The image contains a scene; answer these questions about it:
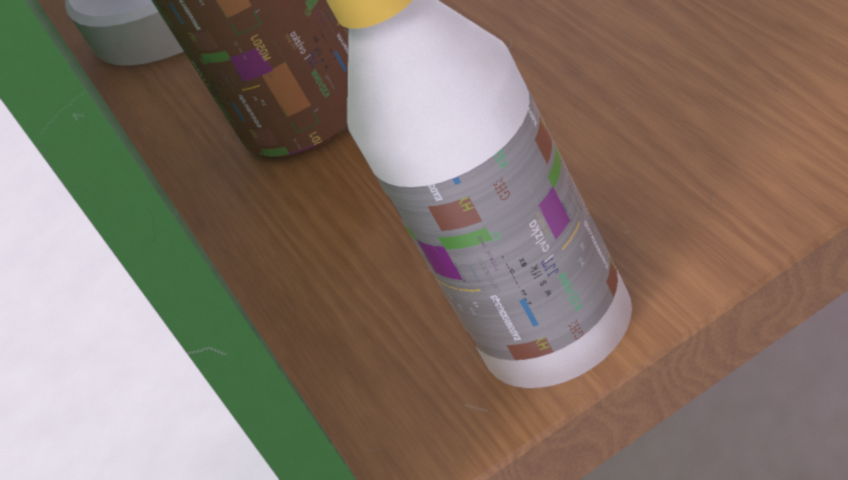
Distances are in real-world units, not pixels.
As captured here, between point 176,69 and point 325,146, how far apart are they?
0.15 meters

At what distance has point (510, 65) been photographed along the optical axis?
1.842ft

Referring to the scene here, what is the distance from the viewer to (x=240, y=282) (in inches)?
29.43

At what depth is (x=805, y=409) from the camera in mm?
1374

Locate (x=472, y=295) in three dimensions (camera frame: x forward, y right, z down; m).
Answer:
(0.595, 0.017, 0.019)

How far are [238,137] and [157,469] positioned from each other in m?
0.91

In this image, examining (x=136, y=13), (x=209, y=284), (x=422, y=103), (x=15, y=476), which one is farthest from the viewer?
(x=15, y=476)

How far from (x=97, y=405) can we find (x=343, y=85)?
1.07m

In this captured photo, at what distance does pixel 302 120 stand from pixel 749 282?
251mm

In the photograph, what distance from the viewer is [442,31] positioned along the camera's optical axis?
0.55m

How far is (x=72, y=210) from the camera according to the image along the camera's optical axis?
6.887 ft

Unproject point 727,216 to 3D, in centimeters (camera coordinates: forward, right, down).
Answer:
(64.4, 11.4, -0.9)

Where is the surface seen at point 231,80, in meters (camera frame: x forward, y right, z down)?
(0.772, -0.086, -0.071)

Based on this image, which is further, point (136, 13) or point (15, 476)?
point (15, 476)

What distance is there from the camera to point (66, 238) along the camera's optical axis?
2.06 metres

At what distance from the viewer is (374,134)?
1.828ft

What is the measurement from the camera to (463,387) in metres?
0.64

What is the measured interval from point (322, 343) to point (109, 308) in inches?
49.34

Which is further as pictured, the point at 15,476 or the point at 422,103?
the point at 15,476

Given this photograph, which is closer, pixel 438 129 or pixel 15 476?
pixel 438 129

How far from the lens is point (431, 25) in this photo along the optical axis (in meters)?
0.55

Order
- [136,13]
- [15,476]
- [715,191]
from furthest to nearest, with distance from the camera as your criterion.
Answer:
1. [15,476]
2. [136,13]
3. [715,191]

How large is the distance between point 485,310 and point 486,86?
0.09 meters
